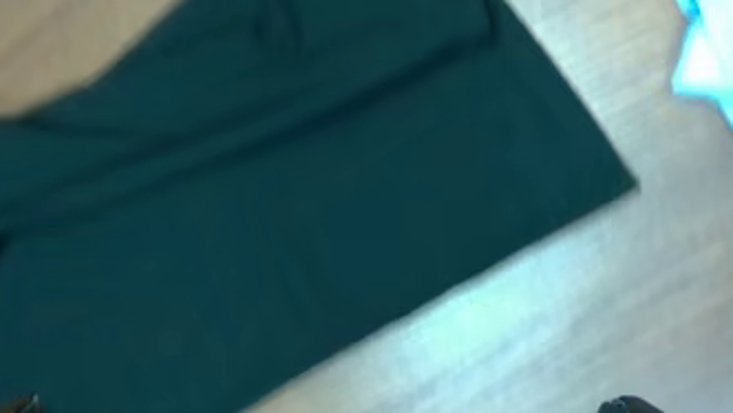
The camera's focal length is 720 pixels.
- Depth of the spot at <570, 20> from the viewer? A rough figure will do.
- 44 centimeters
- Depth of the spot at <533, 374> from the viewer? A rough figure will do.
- 44 centimeters
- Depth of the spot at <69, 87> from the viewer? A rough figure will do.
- 54 centimeters
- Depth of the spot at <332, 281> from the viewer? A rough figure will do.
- 48 centimeters
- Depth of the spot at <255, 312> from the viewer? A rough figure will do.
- 49 centimeters
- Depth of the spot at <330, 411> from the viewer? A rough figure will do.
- 48 centimeters
